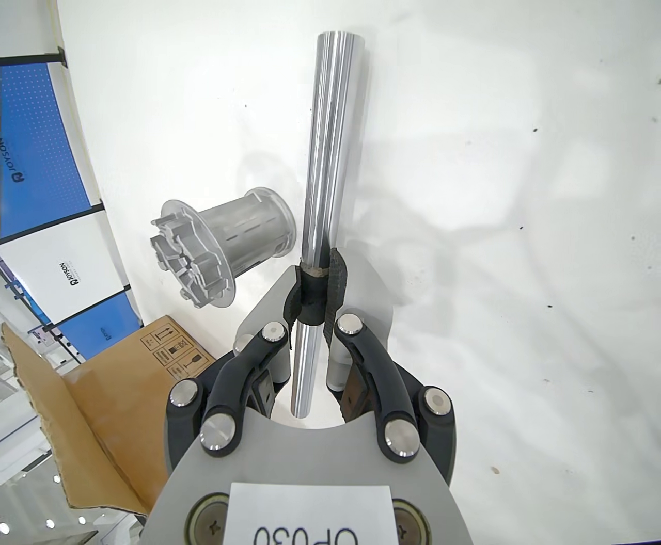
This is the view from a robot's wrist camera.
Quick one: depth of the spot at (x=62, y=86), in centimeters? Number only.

189.1

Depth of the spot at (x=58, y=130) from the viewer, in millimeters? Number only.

2031

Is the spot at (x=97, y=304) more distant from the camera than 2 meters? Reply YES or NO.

YES.

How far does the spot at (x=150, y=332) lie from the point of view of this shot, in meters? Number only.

0.370

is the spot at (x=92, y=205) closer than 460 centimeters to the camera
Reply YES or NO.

YES.

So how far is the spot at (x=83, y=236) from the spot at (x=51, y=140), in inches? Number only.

43.4

